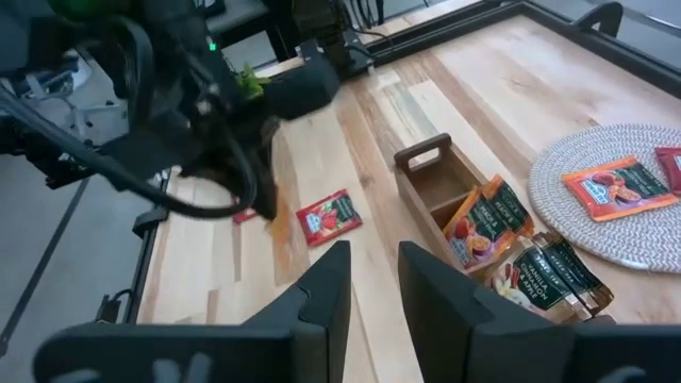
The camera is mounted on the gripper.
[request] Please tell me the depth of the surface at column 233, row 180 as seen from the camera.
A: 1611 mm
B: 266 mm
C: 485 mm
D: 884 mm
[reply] B
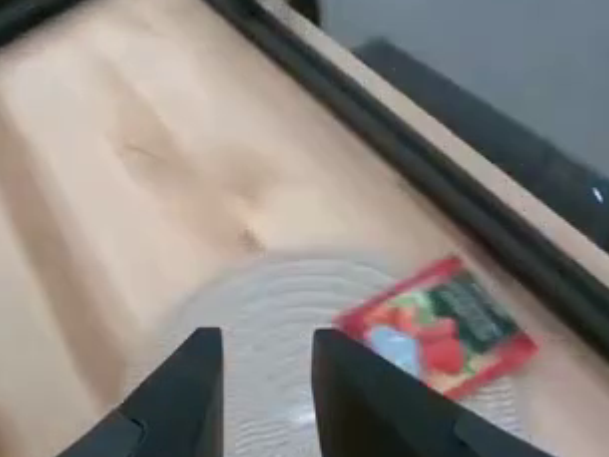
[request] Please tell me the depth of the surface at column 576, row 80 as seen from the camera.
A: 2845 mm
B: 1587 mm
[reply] B
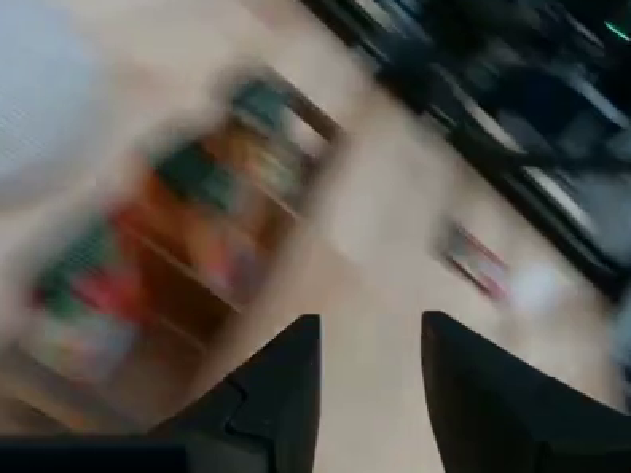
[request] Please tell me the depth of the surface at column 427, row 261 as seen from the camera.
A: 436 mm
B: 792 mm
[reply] A
